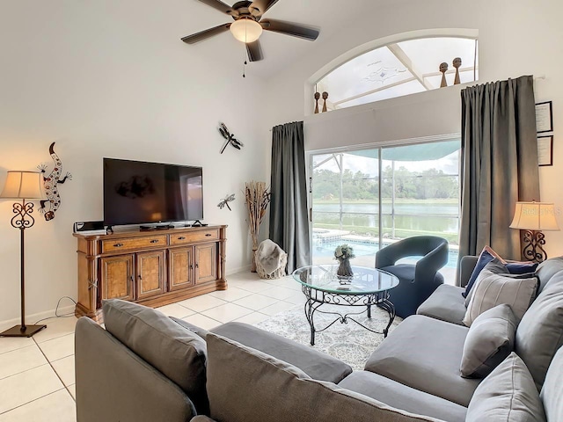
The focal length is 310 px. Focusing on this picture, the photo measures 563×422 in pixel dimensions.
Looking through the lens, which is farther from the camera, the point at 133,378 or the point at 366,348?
the point at 366,348

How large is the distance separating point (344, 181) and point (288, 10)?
8.23ft

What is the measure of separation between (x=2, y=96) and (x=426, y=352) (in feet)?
13.5

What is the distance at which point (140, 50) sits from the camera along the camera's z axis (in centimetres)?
390

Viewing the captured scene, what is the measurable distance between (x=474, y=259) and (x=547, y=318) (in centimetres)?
171

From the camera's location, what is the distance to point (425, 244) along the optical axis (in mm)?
3541

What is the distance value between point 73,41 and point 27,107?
895 millimetres

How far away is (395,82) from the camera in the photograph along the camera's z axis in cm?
427

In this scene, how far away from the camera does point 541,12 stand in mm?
3133

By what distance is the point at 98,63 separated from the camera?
3.55 m

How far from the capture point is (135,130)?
3.91 metres

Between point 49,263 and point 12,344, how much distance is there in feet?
2.79

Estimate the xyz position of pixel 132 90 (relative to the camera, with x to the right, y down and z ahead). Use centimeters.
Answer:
(-186, -151, 386)

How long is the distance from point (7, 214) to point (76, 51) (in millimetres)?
1873

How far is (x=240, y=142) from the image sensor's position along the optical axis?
523 centimetres

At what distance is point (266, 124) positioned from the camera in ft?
18.6

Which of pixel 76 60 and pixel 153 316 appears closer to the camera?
pixel 153 316

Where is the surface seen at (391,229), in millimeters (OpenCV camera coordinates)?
(1564, 270, 4414)

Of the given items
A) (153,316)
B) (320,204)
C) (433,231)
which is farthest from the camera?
(320,204)

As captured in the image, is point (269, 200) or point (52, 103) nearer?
point (52, 103)

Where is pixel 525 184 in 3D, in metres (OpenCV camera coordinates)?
(2.48, -0.27, 3.14)

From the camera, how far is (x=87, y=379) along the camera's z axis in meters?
1.28

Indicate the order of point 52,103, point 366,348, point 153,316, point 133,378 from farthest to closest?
1. point 52,103
2. point 366,348
3. point 153,316
4. point 133,378
